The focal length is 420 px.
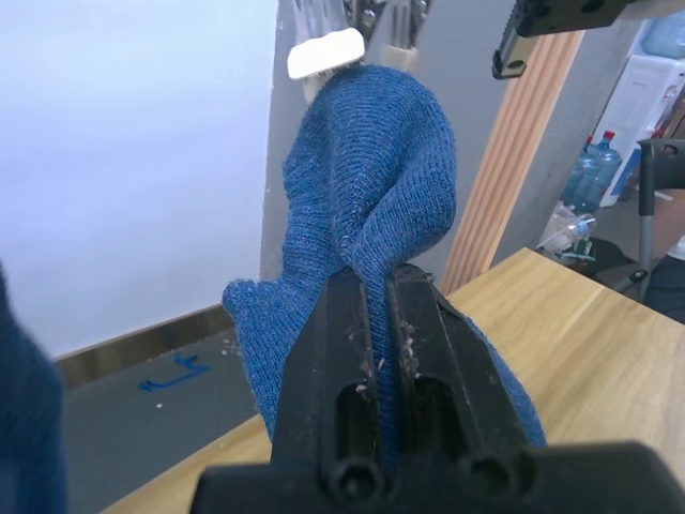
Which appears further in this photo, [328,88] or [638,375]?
[638,375]

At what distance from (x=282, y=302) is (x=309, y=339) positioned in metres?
0.042

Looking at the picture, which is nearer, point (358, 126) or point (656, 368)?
point (358, 126)

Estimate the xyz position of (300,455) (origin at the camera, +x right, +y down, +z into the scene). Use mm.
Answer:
(-6, 28, 59)

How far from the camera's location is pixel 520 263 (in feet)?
1.531

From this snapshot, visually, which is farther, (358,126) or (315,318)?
(358,126)

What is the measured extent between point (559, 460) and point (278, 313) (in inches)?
3.00

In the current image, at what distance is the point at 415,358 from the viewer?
67 mm

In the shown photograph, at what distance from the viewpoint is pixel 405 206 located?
0.100m

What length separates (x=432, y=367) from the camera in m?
0.065

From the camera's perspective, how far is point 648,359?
370mm

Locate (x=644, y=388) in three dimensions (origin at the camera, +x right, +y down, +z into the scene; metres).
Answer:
(0.248, 0.110, 0.339)

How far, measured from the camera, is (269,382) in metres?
0.101

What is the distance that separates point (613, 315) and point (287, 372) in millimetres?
449

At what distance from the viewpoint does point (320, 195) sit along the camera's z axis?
0.412ft

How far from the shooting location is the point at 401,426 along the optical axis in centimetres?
6.8

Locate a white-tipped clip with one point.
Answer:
[326, 51]
